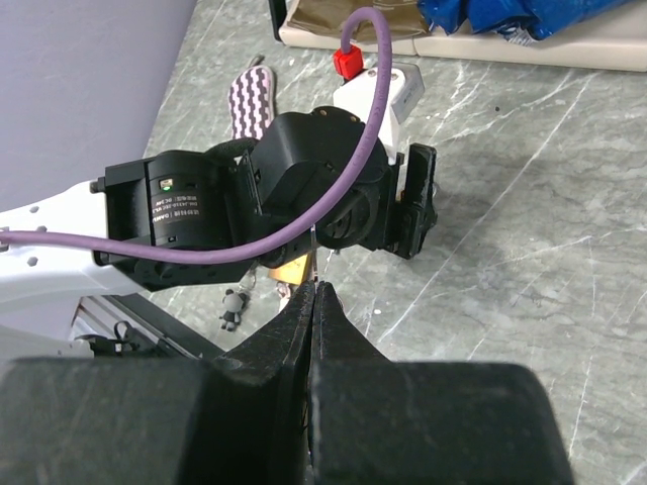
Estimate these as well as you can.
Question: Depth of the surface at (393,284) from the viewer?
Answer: 436 millimetres.

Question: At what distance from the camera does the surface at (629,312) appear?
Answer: 318 millimetres.

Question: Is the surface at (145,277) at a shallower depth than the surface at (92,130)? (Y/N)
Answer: Y.

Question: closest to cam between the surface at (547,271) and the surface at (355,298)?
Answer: The surface at (547,271).

